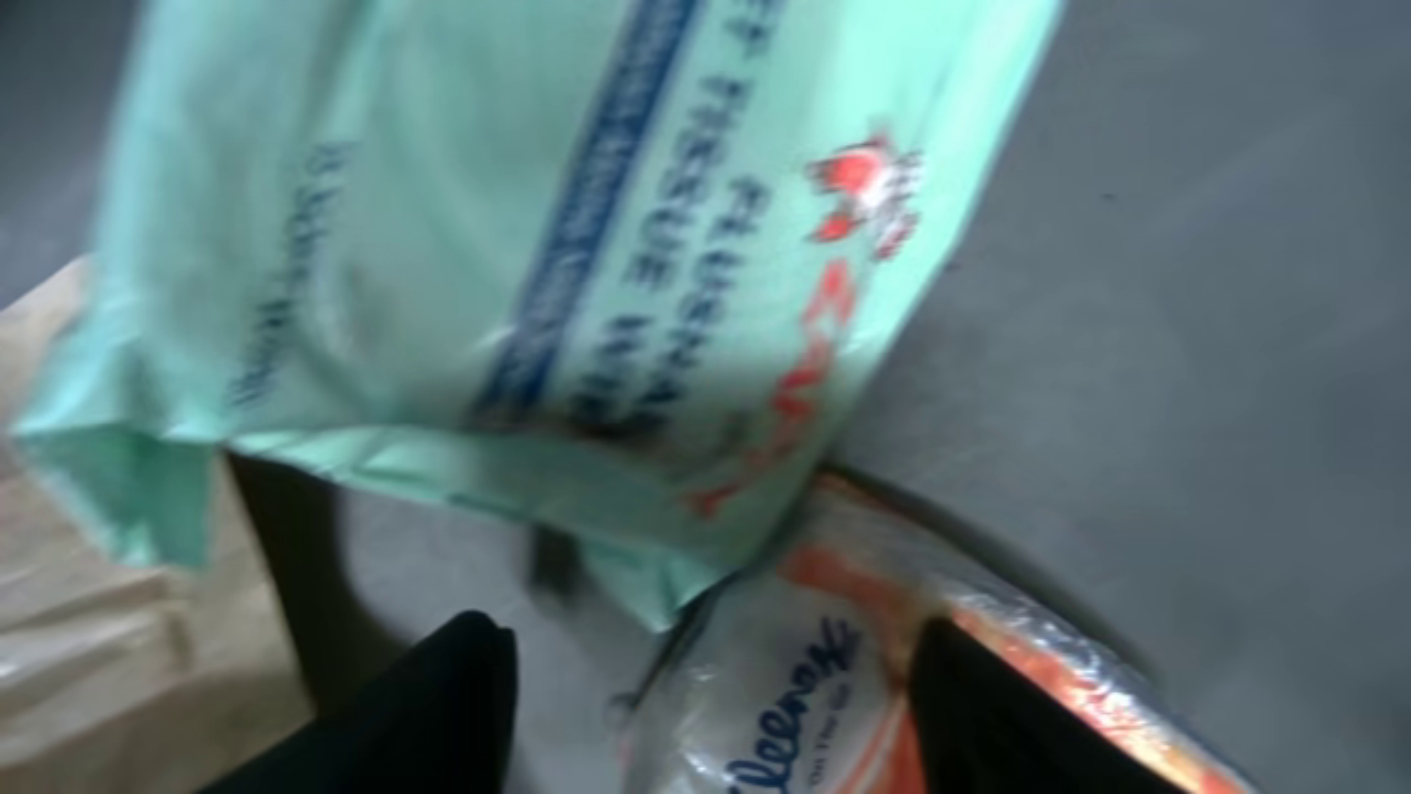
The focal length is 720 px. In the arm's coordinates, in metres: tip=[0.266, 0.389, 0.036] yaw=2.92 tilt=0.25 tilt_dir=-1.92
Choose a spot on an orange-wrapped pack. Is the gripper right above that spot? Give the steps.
Orange-wrapped pack: at (882, 662)
Where the gripper would land: (701, 643)
Offset right in the image ≈ 0.025 m
Offset up in the image ≈ -0.003 m
Image right, in the arm's axes = (cos(yaw), sin(yaw)) = (cos(2.92), sin(2.92)) = (-0.976, 0.220)
Image up, in the arm's axes = (-sin(yaw), cos(yaw)) = (-0.220, -0.976)
Move = offset right × image right + offset up × image up = 0.025 × (-0.976, 0.220) + (-0.003) × (-0.220, -0.976) = (-0.024, 0.008) m
Target = tip + move = (0.266, 0.389) + (-0.024, 0.008) = (0.242, 0.397) m
Length of the move = √((-0.024)² + 0.008²) = 0.025 m
Lined up (within 0.02 m)? 0.025 ≥ 0.02, so no
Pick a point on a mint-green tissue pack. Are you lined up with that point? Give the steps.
Mint-green tissue pack: at (550, 241)
Where the gripper would land: (701, 643)
Offset right in the image ≈ -0.013 m
Offset up in the image ≈ 0.053 m
Image right, in the arm's axes = (cos(yaw), sin(yaw)) = (cos(2.92), sin(2.92)) = (-0.976, 0.220)
Image up, in the arm's axes = (-sin(yaw), cos(yaw)) = (-0.220, -0.976)
Move = offset right × image right + offset up × image up = -0.013 × (-0.976, 0.220) + 0.053 × (-0.220, -0.976) = (0.001, -0.055) m
Target = tip + move = (0.266, 0.389) + (0.001, -0.055) = (0.267, 0.334) m
Length of the move = √(0.001² + (-0.055)²) = 0.055 m
Lined up (within 0.02 m)? 0.055 ≥ 0.02, so no
